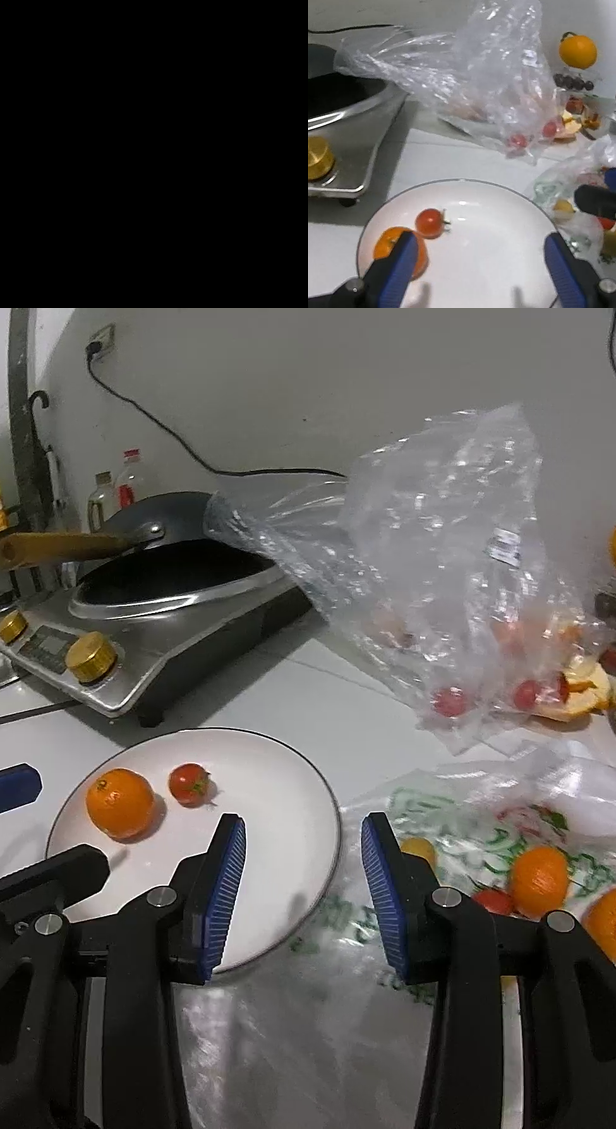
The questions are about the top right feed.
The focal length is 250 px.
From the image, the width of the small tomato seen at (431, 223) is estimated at 0.03 m.
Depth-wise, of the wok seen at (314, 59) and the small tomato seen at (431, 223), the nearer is the small tomato.
